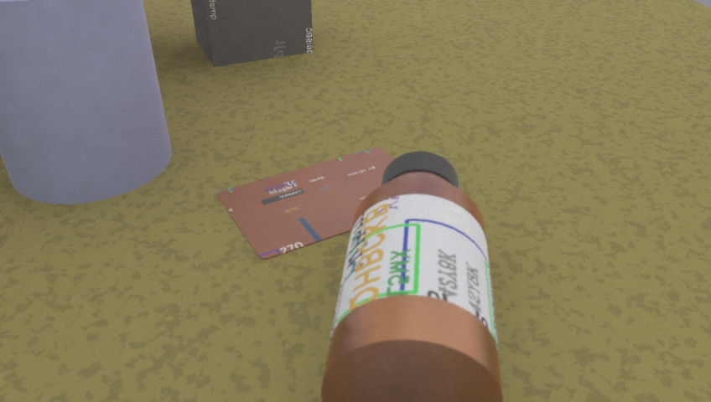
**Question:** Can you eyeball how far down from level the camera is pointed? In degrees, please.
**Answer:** 35

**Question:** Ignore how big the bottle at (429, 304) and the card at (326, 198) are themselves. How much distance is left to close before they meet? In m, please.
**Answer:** 0.013

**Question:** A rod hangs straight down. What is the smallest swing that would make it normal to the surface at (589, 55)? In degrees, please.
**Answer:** 0

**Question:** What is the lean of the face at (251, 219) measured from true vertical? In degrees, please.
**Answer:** 90

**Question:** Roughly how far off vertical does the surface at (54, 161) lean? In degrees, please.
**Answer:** 0

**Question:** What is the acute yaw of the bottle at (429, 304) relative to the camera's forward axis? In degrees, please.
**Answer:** 6

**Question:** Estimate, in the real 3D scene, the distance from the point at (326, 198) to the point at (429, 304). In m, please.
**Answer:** 0.125

